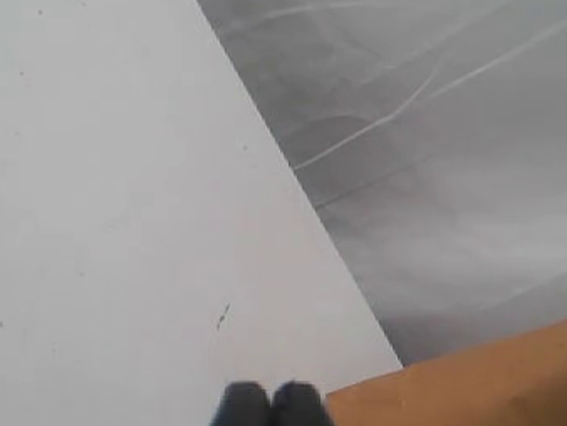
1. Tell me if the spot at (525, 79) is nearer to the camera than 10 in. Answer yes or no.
no
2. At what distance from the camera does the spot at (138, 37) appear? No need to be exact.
The estimated depth of the spot at (138, 37) from the camera is 22 in.
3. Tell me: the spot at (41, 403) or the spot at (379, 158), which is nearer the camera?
Between the spot at (379, 158) and the spot at (41, 403), the nearer to the camera turns out to be the spot at (41, 403).
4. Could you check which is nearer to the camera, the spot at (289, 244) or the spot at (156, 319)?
Of the two, the spot at (289, 244) and the spot at (156, 319), the one nearest the camera is the spot at (156, 319).
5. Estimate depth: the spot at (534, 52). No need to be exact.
From the viewpoint of this photo, the spot at (534, 52) is 31 in away.
